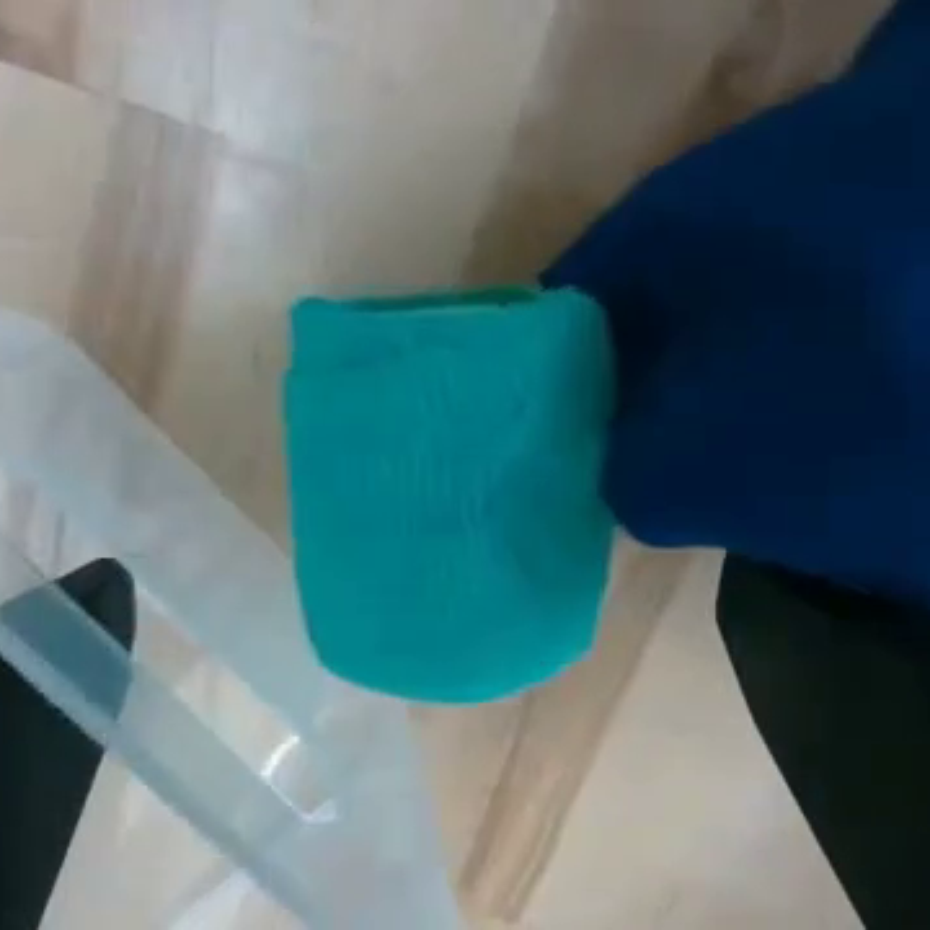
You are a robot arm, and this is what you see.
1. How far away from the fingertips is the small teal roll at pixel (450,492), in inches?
0.6 in
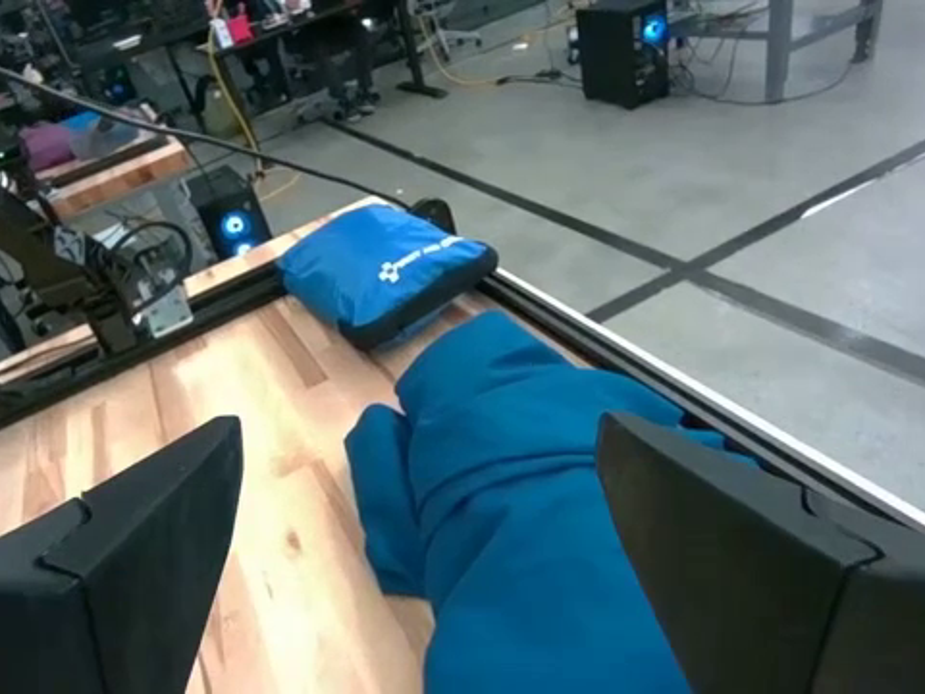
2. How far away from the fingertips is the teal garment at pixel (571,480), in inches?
9.9 in
